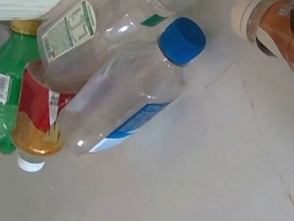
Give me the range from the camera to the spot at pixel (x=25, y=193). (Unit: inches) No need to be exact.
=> 21 in
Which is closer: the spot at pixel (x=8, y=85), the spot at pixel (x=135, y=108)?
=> the spot at pixel (x=135, y=108)
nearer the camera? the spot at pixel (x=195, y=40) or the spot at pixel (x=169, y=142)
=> the spot at pixel (x=195, y=40)
